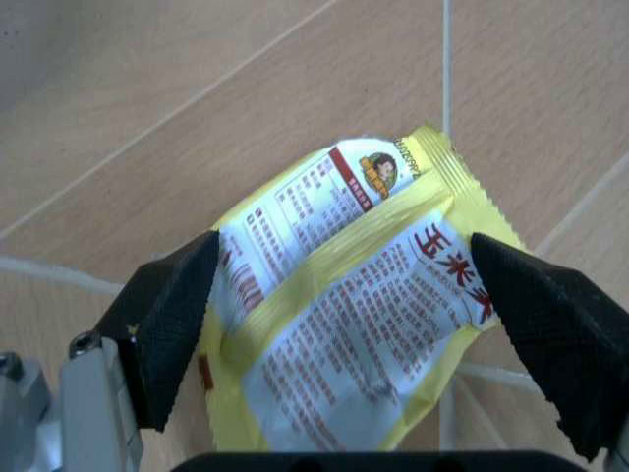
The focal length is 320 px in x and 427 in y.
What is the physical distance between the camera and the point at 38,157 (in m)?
0.17

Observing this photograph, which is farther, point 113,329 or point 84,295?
point 84,295

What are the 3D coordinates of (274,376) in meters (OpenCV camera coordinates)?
(-0.014, 0.038, 0.116)

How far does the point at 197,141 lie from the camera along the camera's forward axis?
16.4cm

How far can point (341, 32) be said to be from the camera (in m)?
0.18

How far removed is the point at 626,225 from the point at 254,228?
0.522 ft

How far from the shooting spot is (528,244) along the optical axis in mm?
135

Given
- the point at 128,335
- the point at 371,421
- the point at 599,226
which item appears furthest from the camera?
the point at 599,226

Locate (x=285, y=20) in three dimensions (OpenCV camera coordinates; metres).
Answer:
(-0.017, -0.097, 0.187)

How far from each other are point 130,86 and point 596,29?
25.8 centimetres

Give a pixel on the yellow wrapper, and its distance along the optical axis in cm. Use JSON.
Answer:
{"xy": [359, 315], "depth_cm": 11.7}

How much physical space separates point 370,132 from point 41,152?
0.18 m

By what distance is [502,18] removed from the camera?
0.578ft

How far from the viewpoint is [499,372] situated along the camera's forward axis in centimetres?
12.0

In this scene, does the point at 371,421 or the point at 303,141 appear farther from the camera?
the point at 303,141

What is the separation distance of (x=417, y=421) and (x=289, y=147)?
10.7 cm

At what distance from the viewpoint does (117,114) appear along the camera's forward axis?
0.17 metres

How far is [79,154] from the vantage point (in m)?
0.17
